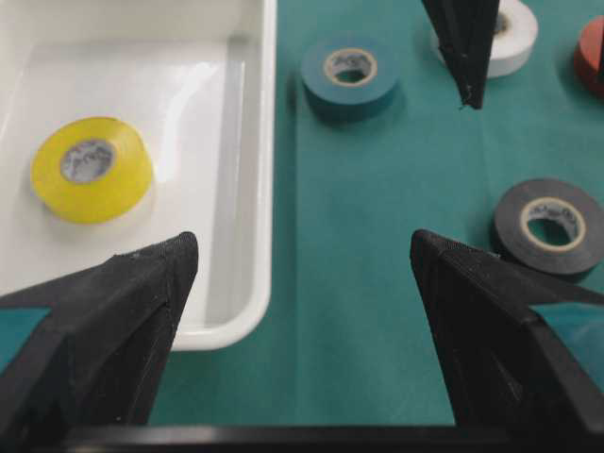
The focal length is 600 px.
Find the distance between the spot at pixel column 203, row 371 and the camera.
338 mm

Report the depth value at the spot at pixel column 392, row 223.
383 mm

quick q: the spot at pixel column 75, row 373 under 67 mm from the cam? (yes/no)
no

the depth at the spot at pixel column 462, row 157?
408 mm

